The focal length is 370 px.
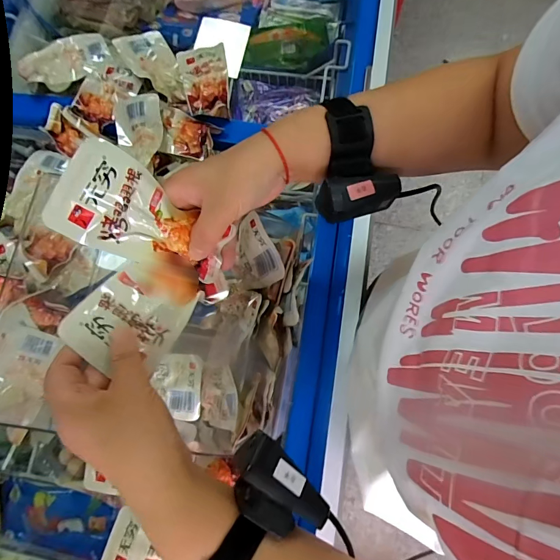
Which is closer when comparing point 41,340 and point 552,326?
point 552,326

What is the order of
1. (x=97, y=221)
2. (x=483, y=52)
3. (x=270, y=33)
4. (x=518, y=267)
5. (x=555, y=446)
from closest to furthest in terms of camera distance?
1. (x=555, y=446)
2. (x=518, y=267)
3. (x=97, y=221)
4. (x=270, y=33)
5. (x=483, y=52)

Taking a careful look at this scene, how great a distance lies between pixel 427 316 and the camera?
0.24 m

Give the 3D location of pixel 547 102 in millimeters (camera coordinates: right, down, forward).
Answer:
(178, -118, 247)

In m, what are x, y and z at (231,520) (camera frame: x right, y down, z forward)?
(-0.031, 0.151, 0.233)

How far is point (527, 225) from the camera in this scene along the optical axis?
0.590ft

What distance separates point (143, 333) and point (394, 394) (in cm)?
20.1

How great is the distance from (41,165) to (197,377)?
394mm

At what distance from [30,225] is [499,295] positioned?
1.886ft

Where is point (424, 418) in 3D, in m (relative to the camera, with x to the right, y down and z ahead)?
(0.082, 0.078, 0.210)

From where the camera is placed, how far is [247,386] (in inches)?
14.76

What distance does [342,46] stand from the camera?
26.14 inches

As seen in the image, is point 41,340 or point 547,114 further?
point 41,340

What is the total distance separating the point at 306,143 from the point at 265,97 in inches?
21.14

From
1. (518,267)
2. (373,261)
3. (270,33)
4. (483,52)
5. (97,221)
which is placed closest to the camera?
(518,267)

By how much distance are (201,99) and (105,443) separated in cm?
47.1

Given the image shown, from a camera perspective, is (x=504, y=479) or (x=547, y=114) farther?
(x=547, y=114)

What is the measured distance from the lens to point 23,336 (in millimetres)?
474

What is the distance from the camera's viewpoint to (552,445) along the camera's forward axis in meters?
0.15

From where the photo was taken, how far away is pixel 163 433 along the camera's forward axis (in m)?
0.25

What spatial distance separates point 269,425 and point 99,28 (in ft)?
2.75

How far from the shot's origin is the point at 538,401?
16.0cm

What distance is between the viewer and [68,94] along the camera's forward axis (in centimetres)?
55.7
